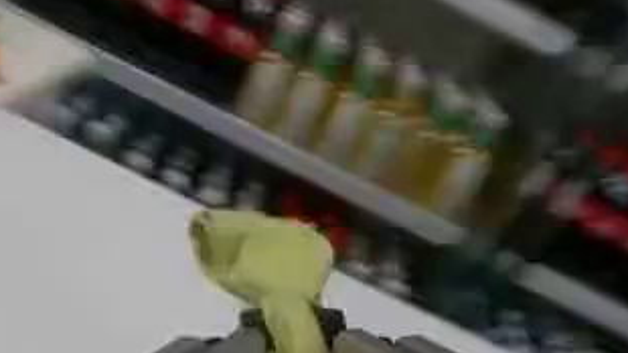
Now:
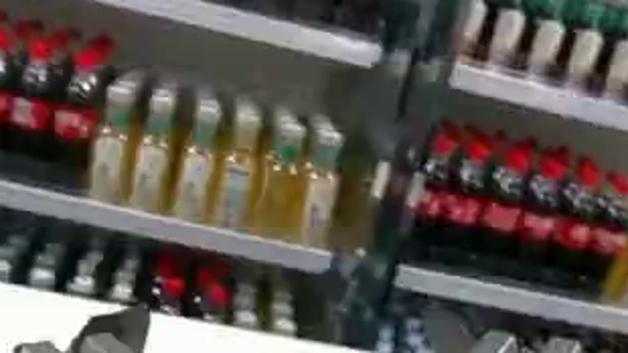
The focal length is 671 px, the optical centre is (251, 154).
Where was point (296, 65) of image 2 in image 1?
[465, 30]
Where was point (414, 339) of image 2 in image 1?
[512, 331]
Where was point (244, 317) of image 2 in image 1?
[356, 267]
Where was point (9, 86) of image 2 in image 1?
out of view
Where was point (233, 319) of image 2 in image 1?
[344, 266]
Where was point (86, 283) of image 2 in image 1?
[216, 195]
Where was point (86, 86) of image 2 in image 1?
[259, 5]
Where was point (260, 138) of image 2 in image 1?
[420, 101]
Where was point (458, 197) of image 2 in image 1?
[603, 209]
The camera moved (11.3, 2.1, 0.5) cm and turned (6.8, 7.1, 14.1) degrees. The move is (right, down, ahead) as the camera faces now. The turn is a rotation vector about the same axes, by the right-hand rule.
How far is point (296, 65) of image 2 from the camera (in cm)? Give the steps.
Same point in image 1: (465, 30)
Lens distortion: small
With the camera's turn undone = (465, 30) rotated by (-6.8, -7.1, -14.1) degrees = (349, 77)
Parallax in x = 349 - 296 = 53 px
Pixels from centre = 349 - 251 = 98 px
Depth = (focal length * move right - pixels from centre * move ahead) / parallax = (671 * 11.3 - 98 * 0.5) / 53 = (7582.3 - 49) / 53 = 7533.3 / 53 = 142.1 cm
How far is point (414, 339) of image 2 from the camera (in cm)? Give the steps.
Same point in image 1: (512, 331)
Lens distortion: small
With the camera's turn undone = (512, 331) rotated by (-6.8, -7.1, -14.1) degrees = (472, 349)
Parallax in x = 472 - 414 = 58 px
Pixels from centre = 472 - 251 = 221 px
Depth = (focal length * move right - pixels from centre * move ahead) / parallax = (671 * 11.3 - 221 * 0.5) / 58 = (7582.3 - 110.5) / 58 = 7471.8 / 58 = 128.8 cm
